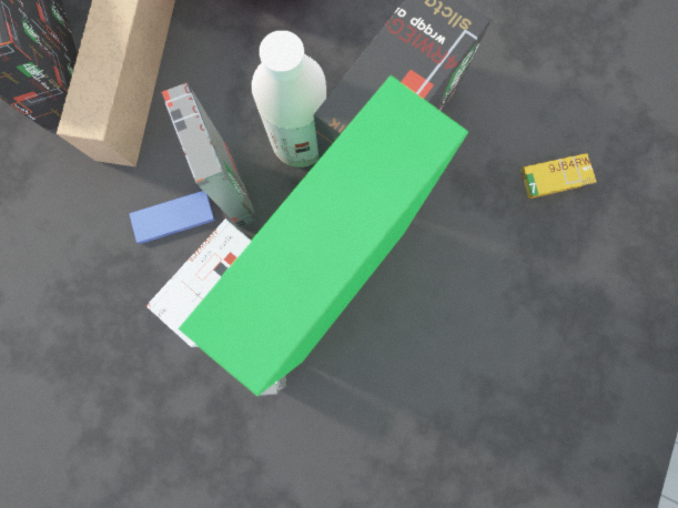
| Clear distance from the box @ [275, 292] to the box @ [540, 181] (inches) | 5 in |
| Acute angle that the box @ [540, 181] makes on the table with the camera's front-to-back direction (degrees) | 79 degrees |
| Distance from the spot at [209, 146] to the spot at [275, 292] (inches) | 6 in |
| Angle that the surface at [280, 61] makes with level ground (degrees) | 0 degrees |
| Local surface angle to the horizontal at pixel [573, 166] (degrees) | 0 degrees |
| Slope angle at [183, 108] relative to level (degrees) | 0 degrees |
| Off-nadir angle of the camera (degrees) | 9 degrees |
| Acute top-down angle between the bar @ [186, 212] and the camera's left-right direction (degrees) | 18 degrees |
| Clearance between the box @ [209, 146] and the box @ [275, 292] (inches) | 3 in |
